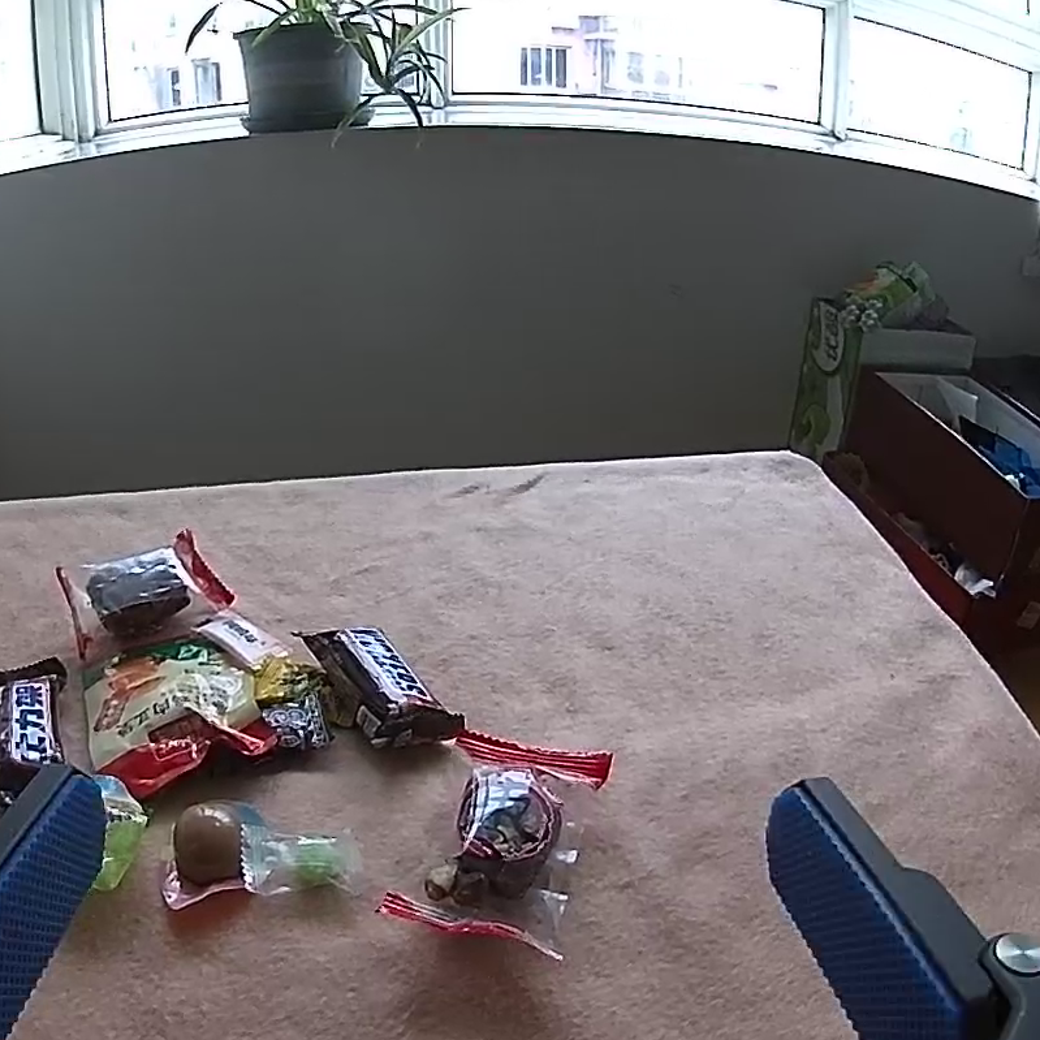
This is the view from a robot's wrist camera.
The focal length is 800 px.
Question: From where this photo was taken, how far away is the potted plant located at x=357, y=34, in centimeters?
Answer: About 60.8 centimeters

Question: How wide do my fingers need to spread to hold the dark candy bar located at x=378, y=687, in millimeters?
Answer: About 34 millimeters

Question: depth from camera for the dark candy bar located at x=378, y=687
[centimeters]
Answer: About 29.9 centimeters

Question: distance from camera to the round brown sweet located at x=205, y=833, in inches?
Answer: About 9.7 inches

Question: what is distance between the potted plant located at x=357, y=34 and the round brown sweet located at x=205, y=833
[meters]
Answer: About 0.661 meters

